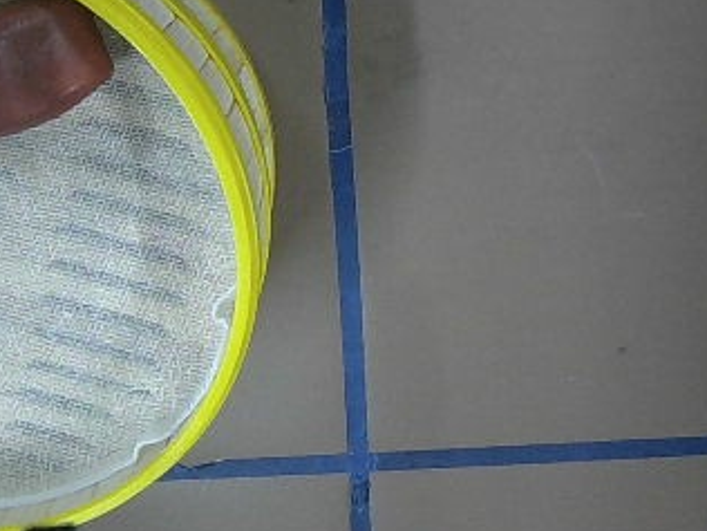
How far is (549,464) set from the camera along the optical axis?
0.508m

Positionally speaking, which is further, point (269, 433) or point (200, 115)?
point (269, 433)

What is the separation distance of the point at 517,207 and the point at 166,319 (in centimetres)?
16.8

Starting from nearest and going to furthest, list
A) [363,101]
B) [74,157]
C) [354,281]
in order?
[74,157] → [363,101] → [354,281]

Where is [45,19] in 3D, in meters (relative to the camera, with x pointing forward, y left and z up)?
(0.329, 0.100, 0.080)

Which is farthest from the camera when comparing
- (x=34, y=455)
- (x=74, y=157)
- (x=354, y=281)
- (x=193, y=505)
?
(x=193, y=505)

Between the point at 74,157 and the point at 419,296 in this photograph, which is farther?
the point at 419,296

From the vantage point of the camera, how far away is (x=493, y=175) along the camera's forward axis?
0.458m

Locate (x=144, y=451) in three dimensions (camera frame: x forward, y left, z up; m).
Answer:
(0.392, 0.078, -0.069)

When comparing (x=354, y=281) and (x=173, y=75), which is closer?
(x=173, y=75)

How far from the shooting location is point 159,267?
0.380 m

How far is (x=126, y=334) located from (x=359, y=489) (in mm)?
170

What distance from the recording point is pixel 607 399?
49.6cm

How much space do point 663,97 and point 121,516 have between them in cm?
32.0

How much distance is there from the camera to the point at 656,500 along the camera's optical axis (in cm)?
51.5

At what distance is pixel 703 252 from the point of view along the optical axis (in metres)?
0.472

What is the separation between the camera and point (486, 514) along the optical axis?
1.695 ft

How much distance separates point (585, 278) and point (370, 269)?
97 mm

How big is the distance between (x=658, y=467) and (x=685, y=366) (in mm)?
53

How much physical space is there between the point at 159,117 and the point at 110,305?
0.247 feet

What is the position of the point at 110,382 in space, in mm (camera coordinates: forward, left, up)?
(395, 92, -44)

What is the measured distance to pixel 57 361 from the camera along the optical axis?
394 millimetres

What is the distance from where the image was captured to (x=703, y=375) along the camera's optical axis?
1.616 feet
